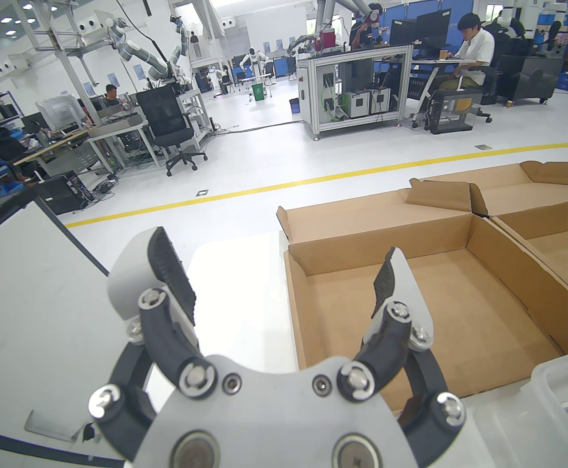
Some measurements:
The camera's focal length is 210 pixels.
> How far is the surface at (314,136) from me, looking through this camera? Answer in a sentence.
The camera is 297 centimeters from the surface at (314,136).
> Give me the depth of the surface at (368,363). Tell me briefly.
7 centimeters.
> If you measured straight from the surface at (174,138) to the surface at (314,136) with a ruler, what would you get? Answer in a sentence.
That's roughly 190 centimeters.
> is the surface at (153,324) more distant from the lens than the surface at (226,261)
No
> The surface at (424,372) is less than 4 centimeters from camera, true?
No
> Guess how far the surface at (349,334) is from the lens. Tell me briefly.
About 28 centimeters.
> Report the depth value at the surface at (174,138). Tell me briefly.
Approximately 272 centimeters.
